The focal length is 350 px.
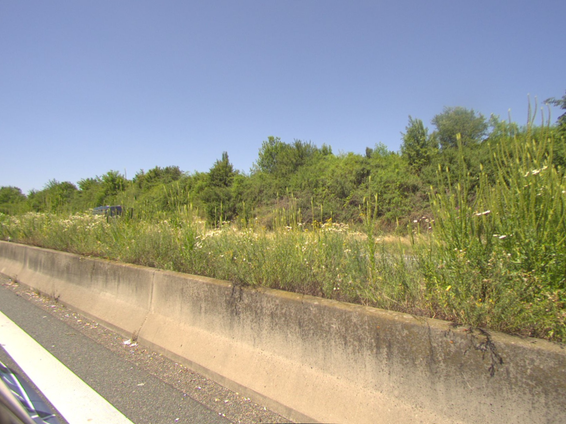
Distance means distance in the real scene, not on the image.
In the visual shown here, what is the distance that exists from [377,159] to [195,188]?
26142 mm

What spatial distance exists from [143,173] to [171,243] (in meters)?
64.8

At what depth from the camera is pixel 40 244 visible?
840 cm

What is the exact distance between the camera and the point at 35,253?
308 inches

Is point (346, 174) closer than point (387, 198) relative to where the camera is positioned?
No

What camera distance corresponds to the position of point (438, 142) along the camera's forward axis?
29.5m

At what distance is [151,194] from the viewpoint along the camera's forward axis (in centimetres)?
5706

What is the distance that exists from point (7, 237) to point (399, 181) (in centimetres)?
2413

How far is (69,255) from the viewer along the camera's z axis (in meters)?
6.45

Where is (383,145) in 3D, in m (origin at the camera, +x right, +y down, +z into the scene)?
(10.42, -6.67, 35.80)

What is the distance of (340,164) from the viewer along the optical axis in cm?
3321

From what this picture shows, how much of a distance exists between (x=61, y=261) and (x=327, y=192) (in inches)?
1053

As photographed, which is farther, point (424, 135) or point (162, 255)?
point (424, 135)

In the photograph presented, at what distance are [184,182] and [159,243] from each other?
4743 cm

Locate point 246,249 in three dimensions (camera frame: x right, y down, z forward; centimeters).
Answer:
(-51, 50, 493)

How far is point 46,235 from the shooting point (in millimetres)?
7691

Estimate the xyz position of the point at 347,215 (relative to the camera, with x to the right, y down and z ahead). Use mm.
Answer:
(5318, 262, 28547)

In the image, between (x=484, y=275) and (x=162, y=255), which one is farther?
(x=484, y=275)

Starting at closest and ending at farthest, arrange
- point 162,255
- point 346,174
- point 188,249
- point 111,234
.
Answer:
point 188,249 → point 162,255 → point 111,234 → point 346,174

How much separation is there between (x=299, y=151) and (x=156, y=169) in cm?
3196

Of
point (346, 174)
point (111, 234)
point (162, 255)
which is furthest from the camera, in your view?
point (346, 174)

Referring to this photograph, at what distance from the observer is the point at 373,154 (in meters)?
36.7

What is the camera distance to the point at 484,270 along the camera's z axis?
1225 centimetres
